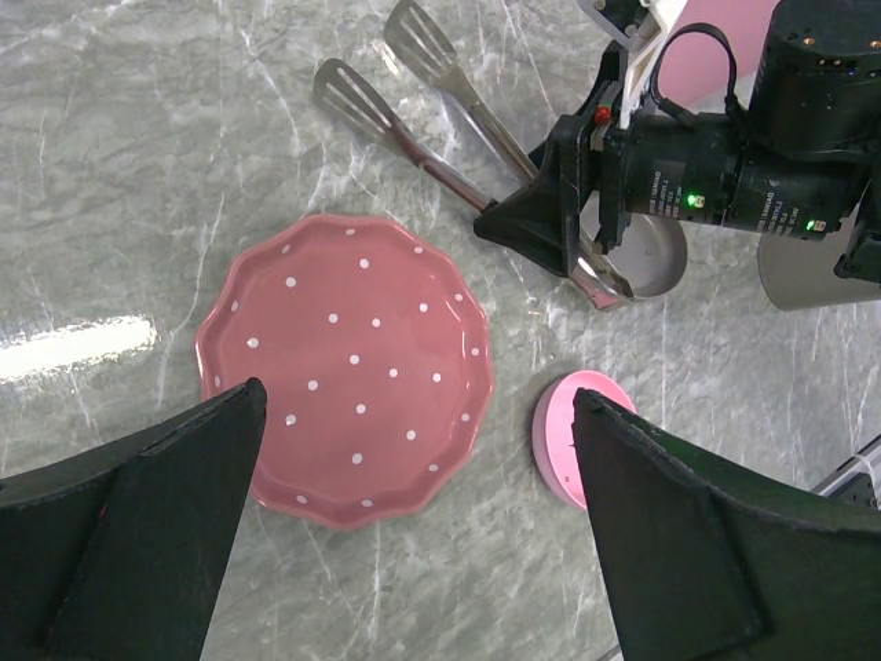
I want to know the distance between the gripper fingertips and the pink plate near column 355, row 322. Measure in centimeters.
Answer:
21.3 cm.
